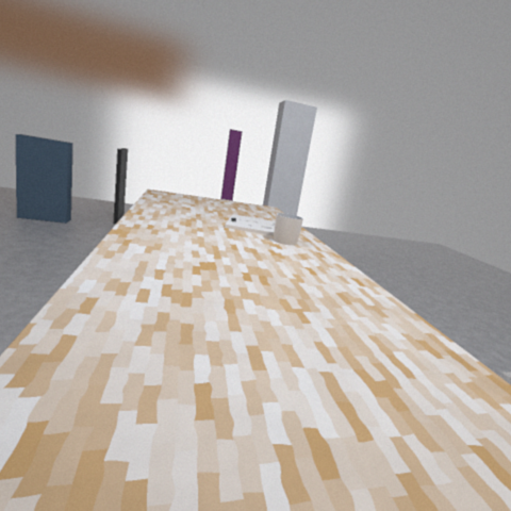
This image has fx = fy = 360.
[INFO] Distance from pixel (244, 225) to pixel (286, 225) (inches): 6.9
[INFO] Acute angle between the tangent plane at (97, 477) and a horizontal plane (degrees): 0
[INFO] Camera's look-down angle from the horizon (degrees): 16
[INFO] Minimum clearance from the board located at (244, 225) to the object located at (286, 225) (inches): 0.8
